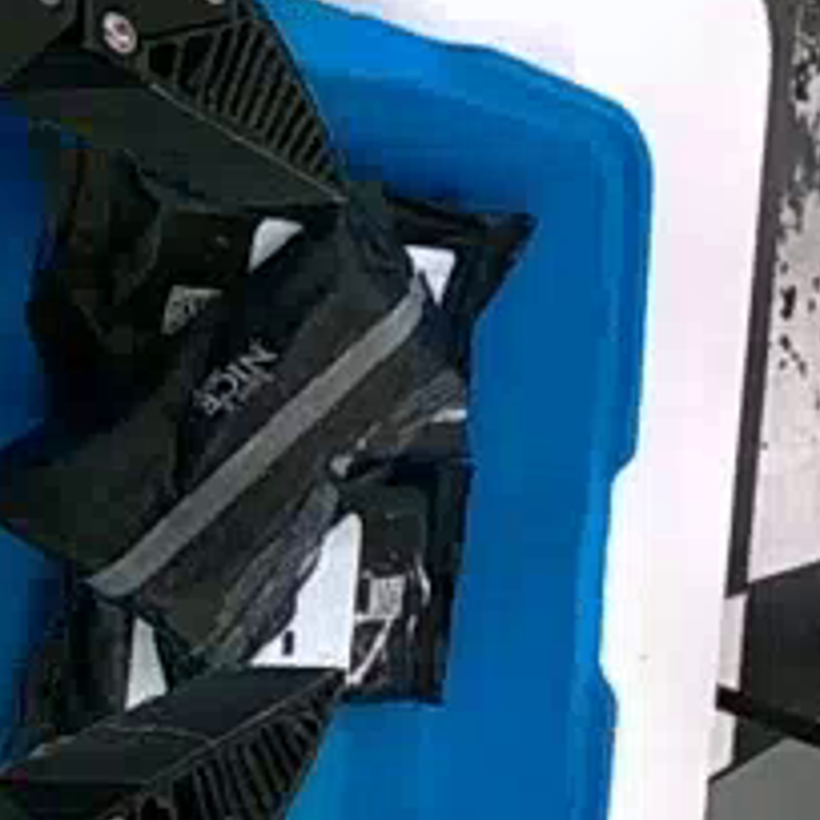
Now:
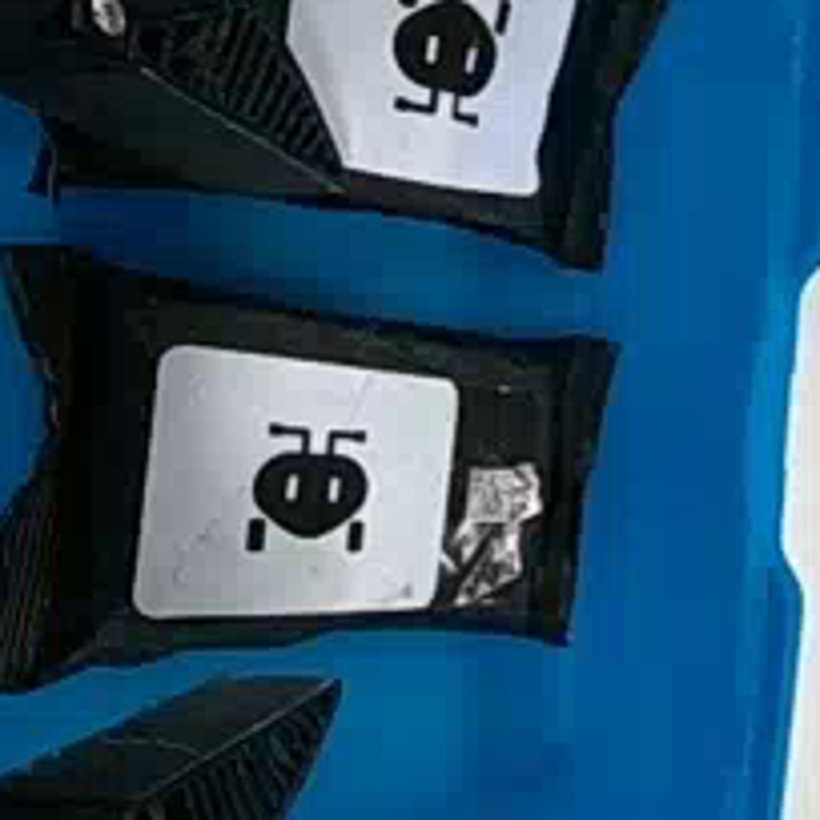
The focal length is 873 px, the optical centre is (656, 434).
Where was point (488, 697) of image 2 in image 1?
[363, 794]
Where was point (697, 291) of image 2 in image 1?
[541, 471]
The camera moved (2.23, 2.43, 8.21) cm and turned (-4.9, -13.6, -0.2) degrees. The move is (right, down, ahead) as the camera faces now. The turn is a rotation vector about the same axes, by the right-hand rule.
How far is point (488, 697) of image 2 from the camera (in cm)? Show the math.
In image 1: (363, 794)
Lens distortion: small
Without the rotation = (363, 794) rotated by (4.9, 13.6, 0.2) degrees = (585, 694)
Disparity in x = 585 - 488 = 97 px
Pixels from centre = 585 - 656 = -71 px
Depth = (focal length · move right - pixels from centre · move ahead) / disparity = (873 · 2.23 - (-71) · 8.21) / 97 = (1946.79 - (-582.91)) / 97 = 2529.7 / 97 = 26.1 cm
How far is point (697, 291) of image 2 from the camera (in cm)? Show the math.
In image 1: (541, 471)
Lens distortion: small
Without the rotation = (541, 471) rotated by (4.9, 13.6, 0.2) degrees = (749, 396)
Disparity in y = 396 - 291 = 105 px
Pixels from centre = 396 - 434 = -38 px
Depth = (focal length · move down - pixels from centre · move ahead) / disparity = (873 · 2.43 - (-38) · 8.21) / 105 = (2121.39 - (-311.98)) / 105 = 2433.37 / 105 = 23.2 cm
